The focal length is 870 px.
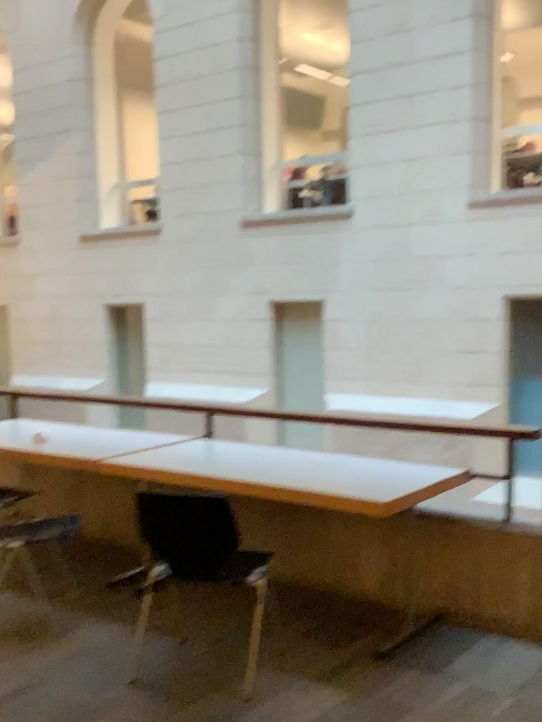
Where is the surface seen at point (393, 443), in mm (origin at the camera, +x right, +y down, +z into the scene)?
(687, 467, 4848)

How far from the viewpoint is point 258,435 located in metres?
4.94

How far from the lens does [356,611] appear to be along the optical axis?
4.27 m

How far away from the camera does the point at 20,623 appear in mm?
4085

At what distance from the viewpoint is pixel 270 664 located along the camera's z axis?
12.0 ft

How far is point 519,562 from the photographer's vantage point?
3.85 m

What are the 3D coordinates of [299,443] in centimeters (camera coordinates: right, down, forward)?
(16, 46, 478)

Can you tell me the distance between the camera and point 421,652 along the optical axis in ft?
12.4

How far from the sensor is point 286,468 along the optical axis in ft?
13.5

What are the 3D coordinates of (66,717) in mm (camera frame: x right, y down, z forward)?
(-772, 1344, 3213)

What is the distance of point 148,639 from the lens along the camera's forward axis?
3937 millimetres

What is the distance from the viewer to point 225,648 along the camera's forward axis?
384 centimetres
